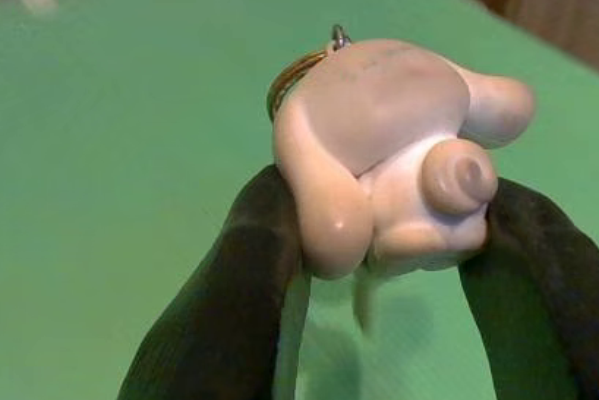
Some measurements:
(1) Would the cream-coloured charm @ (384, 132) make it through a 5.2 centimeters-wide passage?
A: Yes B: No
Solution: A
